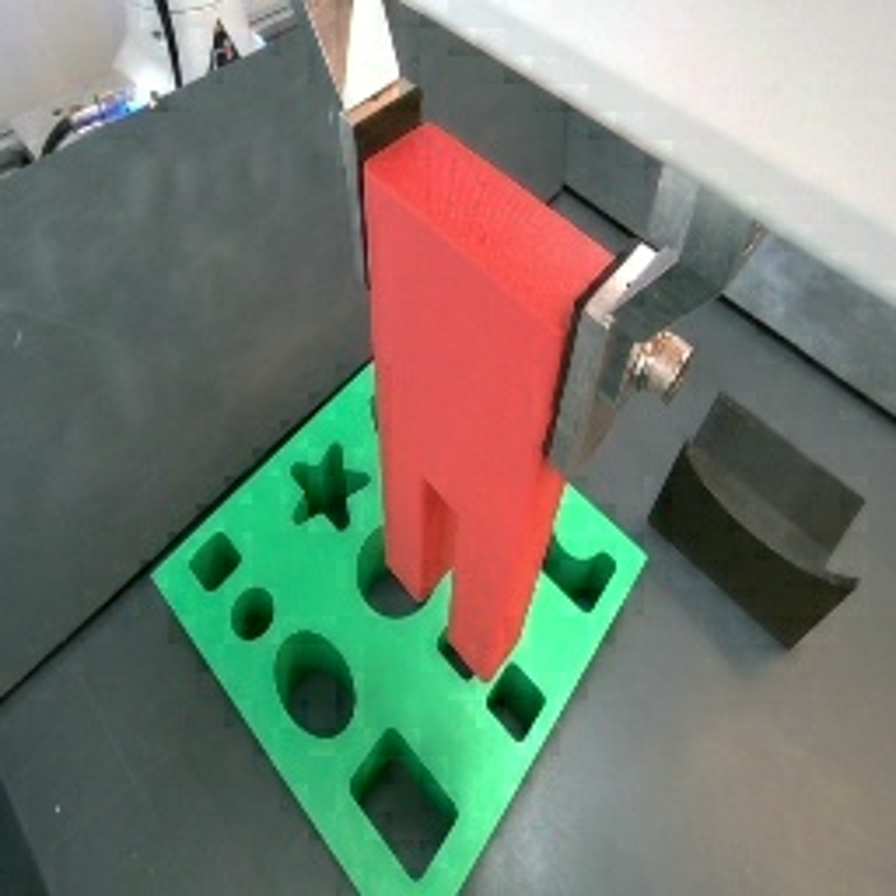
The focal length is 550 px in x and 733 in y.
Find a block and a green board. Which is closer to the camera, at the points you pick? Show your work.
Block: at (477, 285), depth ≈ 12.8 cm
Green board: at (404, 761), depth ≈ 33.2 cm
Compare the depths: 12.8 < 33.2
Answer: block
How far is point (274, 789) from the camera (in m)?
0.335
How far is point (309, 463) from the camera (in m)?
0.389
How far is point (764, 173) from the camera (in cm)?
6.4
